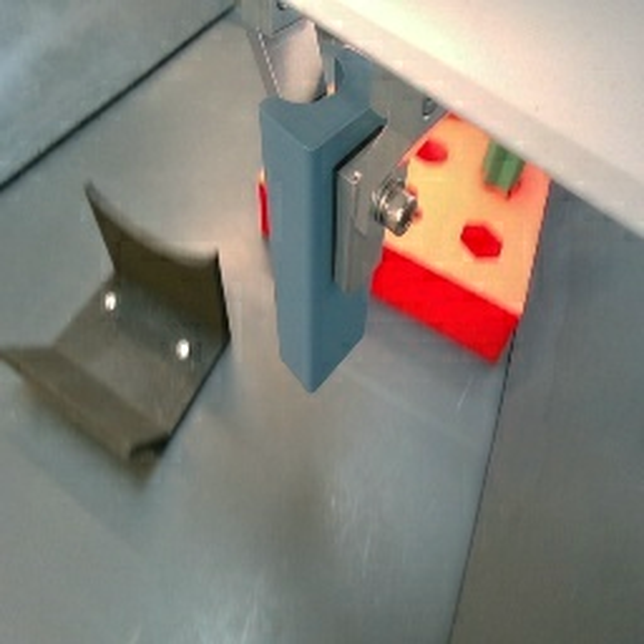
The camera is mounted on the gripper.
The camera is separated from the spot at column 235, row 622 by 23.0 centimetres.
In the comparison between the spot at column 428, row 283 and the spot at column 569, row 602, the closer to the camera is the spot at column 569, row 602.
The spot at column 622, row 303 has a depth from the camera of 27.2 centimetres.
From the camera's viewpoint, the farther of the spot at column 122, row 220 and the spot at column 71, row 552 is the spot at column 122, row 220.
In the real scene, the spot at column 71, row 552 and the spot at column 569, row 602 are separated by 28.5 centimetres, point to point.
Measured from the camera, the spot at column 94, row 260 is 36.0 centimetres away.
